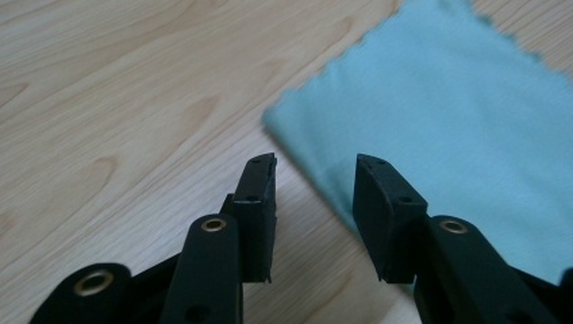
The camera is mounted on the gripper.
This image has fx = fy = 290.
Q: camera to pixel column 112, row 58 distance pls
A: about 14.6cm
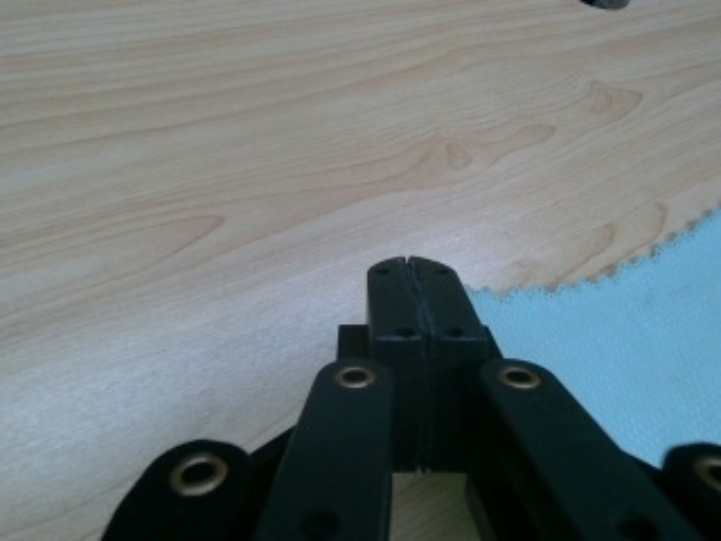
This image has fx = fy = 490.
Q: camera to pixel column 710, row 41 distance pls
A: about 30.3cm
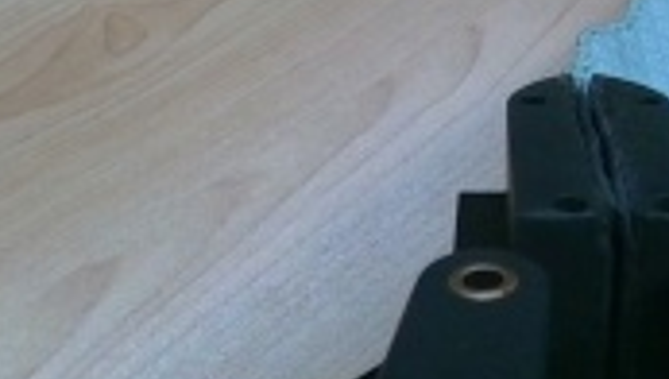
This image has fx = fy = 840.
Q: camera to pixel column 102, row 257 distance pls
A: about 20.8cm
